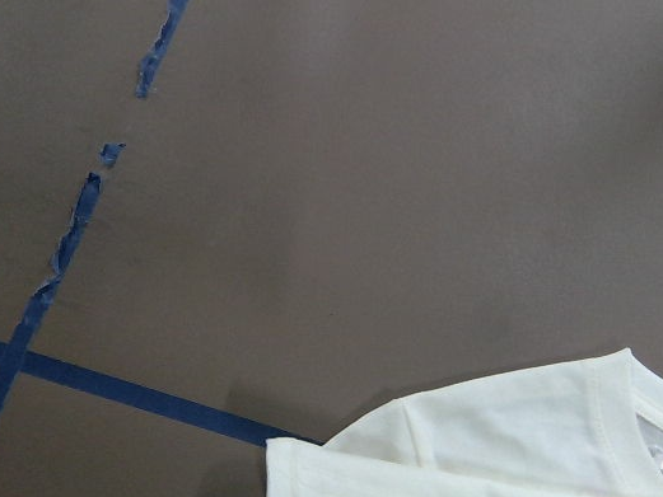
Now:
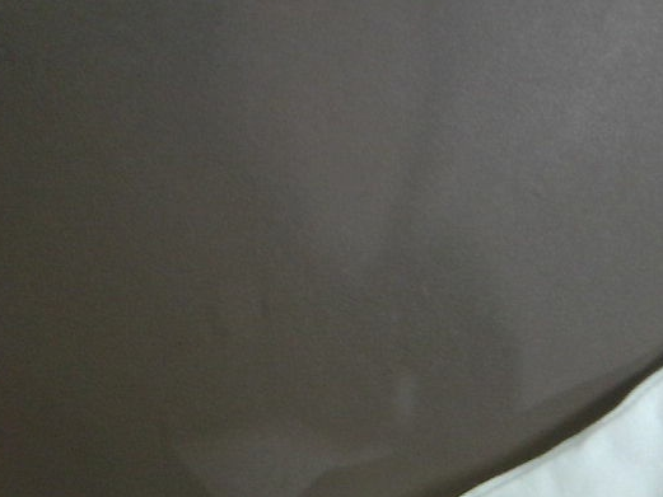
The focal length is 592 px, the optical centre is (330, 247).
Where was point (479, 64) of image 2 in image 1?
out of view
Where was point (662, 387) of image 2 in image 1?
out of view
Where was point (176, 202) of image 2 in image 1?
out of view
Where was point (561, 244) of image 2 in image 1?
out of view
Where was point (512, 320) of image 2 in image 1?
out of view
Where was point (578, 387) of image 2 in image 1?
out of view
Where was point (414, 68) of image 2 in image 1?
out of view
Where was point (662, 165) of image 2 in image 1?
out of view
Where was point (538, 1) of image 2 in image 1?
out of view
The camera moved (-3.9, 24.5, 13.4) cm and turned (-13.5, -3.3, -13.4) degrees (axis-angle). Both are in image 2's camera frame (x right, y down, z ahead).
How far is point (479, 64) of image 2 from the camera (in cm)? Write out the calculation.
Match in image 1: out of view, so can't triangulate
Depth ≈ 16.2 cm
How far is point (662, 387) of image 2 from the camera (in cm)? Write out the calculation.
Match in image 1: out of view, so can't triangulate
Depth ≈ 16.7 cm
